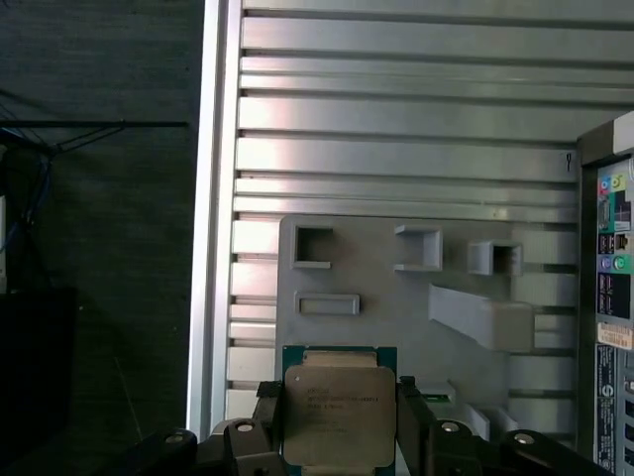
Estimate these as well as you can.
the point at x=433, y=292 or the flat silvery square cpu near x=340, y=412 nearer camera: the flat silvery square cpu near x=340, y=412
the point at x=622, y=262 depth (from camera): 32.6 centimeters
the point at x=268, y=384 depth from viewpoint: 15.1 centimeters
